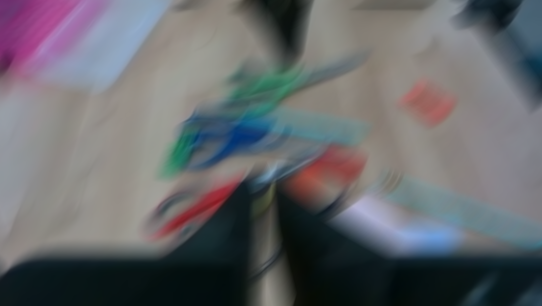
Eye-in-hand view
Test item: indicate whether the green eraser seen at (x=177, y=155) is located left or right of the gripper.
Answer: left
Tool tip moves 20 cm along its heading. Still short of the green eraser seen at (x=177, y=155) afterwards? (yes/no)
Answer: yes
